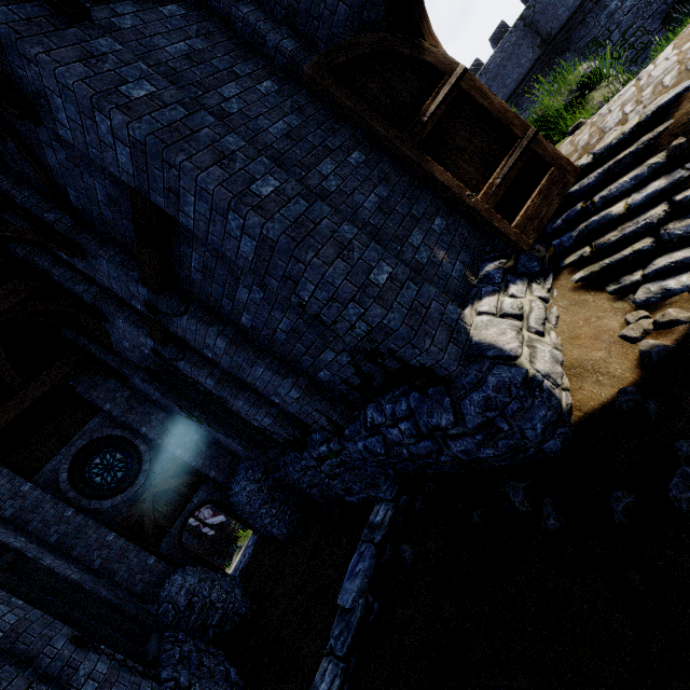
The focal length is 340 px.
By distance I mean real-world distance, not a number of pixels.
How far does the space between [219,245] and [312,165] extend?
1631 mm

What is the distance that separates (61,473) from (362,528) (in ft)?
34.5

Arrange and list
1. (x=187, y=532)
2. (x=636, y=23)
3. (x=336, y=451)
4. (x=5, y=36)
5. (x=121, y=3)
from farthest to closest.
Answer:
1. (x=187, y=532)
2. (x=636, y=23)
3. (x=336, y=451)
4. (x=121, y=3)
5. (x=5, y=36)

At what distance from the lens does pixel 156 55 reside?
4059 millimetres

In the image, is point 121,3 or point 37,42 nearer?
point 37,42

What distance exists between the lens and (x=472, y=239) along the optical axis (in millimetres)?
5219

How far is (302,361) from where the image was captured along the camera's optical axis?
5.56 m

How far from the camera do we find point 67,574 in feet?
26.5

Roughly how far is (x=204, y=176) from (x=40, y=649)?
22.4ft

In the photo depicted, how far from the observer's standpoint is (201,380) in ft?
25.0

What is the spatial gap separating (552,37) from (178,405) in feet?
102

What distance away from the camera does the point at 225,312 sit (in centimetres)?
550

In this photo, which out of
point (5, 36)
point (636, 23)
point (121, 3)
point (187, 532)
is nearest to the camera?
point (5, 36)

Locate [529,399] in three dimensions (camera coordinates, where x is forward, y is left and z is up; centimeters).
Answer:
(336, -180, -53)

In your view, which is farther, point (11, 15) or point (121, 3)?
point (121, 3)

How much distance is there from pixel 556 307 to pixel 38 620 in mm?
8834

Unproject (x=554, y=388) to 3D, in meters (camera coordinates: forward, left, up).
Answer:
(3.50, -2.13, -0.44)

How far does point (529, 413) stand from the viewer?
3305 millimetres

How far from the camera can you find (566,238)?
4652 millimetres

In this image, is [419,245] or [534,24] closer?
[419,245]

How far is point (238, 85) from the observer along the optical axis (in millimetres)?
4445

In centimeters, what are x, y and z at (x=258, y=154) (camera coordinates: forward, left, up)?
(367, 92, 203)

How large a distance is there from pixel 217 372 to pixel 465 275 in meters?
5.40
